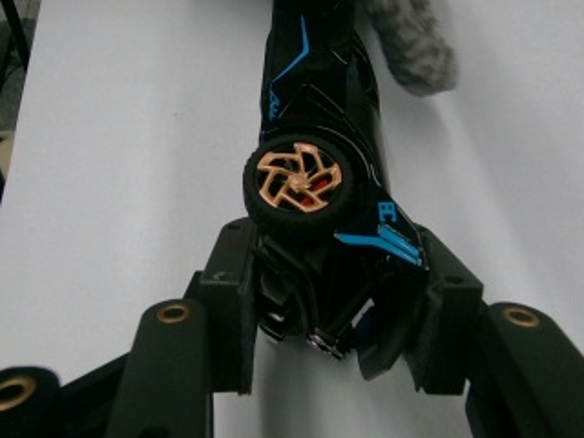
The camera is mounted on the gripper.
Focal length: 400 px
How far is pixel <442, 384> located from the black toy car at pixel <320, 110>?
approx 5.8cm
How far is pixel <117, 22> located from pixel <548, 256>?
approx 21.8cm
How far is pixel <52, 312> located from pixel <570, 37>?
approx 26.1cm
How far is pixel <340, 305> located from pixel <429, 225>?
approx 8.3cm
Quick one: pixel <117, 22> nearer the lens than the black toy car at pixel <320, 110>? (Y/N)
N
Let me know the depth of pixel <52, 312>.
About 12.6cm from the camera.
